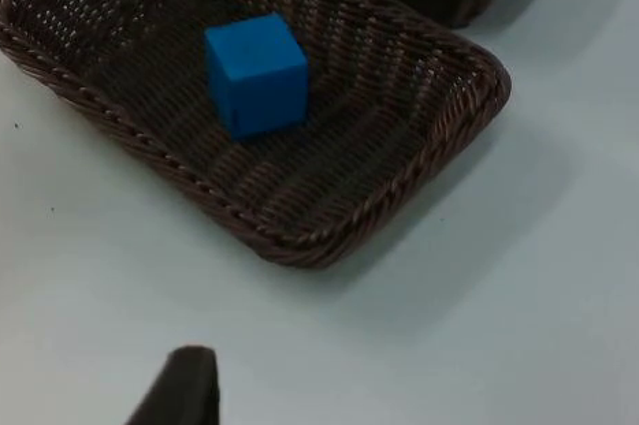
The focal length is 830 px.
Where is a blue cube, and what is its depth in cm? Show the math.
Position in the image: (257, 64)
Opposite edges: (245, 21), (270, 130)
Span in the image = √((270 - 245)² + (130 - 21)²) = 112 px
Actual span ≈ 6.8 cm
Distance from the camera = focal length × actual span / span in the image = 830 × 6.8 / 112 = 50.4 cm
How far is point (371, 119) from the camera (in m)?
0.520
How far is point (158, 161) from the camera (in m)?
0.440
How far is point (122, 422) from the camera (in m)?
0.404
